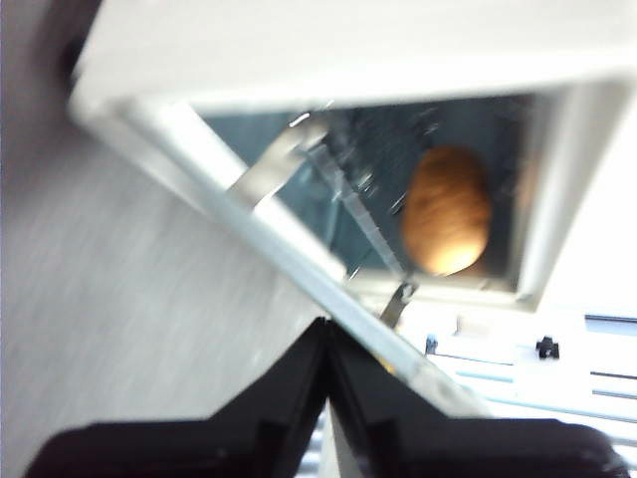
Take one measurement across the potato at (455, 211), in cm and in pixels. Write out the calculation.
Real size ≈ 5.6 cm
Endpoints: (405, 205), (490, 216)
Size in the image = sqrt((490 - 405)^2 + (216 - 205)^2) = 86 px
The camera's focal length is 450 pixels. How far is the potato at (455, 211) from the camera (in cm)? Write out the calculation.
Depth = focal length * real size / size in the image = 450 * 5.6 / 86 = 29.3 cm
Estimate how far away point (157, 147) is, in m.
0.167
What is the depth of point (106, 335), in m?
0.219
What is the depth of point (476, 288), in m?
0.366
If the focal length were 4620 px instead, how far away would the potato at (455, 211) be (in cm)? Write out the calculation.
Depth = focal length * real size / size in the image = 4620 * 5.6 / 86 = 300.8 cm
